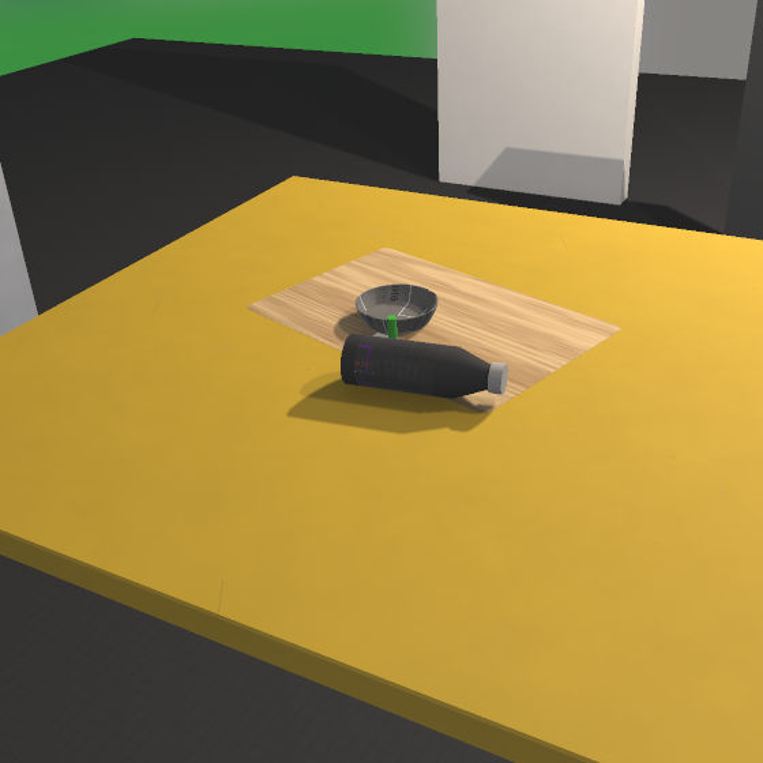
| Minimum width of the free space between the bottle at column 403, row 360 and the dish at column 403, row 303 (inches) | 2.9 |
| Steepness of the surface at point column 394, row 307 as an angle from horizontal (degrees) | 2 |
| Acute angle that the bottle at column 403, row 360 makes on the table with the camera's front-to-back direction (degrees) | 69 |
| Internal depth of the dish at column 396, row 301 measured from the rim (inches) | 0.7 |
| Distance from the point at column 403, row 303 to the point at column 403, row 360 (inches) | 8.4 |
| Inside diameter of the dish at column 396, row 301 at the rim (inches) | 3.6 |
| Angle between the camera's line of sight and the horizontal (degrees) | 30 |
